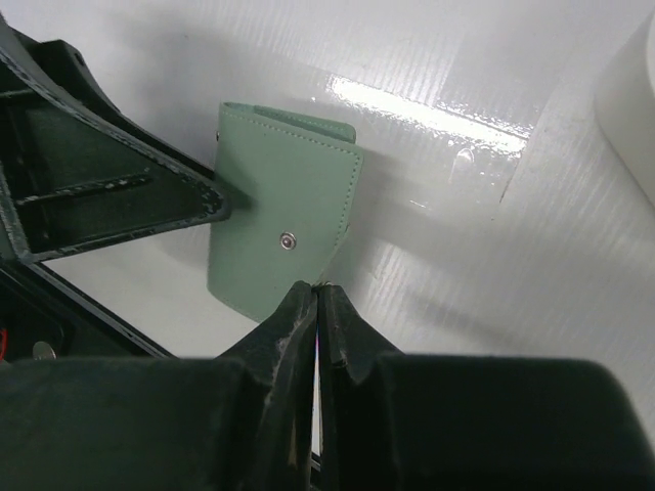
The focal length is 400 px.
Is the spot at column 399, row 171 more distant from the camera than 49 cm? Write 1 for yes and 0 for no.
0

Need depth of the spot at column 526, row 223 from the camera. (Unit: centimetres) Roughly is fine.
~19 cm

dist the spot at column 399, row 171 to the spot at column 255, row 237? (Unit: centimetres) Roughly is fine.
~8 cm

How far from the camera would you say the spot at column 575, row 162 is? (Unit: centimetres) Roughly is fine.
~18 cm

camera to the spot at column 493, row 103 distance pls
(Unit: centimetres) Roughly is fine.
~19 cm

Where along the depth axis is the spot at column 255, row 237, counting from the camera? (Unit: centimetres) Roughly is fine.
~20 cm

